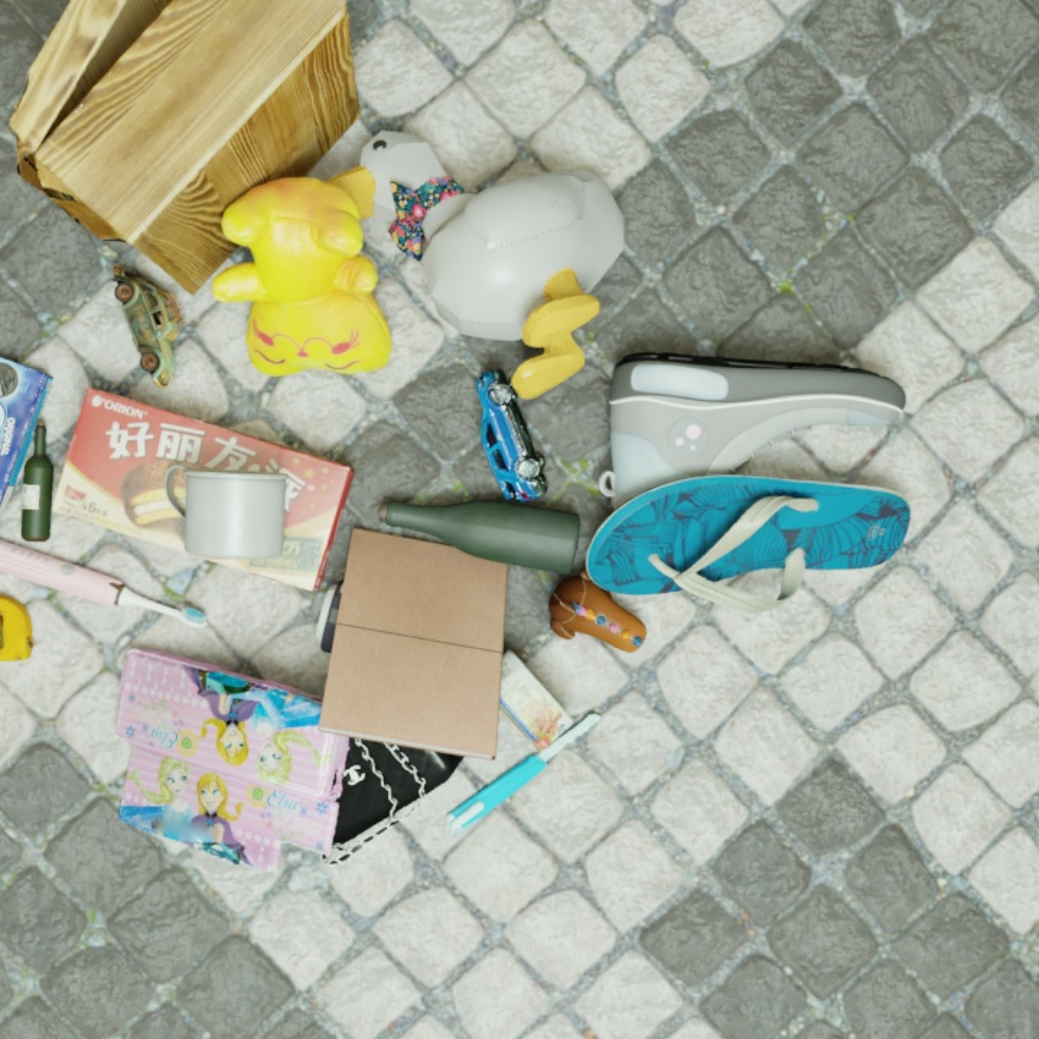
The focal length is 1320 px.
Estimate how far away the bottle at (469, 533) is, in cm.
115.8
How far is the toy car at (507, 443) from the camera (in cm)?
115.7
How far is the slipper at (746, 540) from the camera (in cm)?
112.9
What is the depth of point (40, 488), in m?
1.15
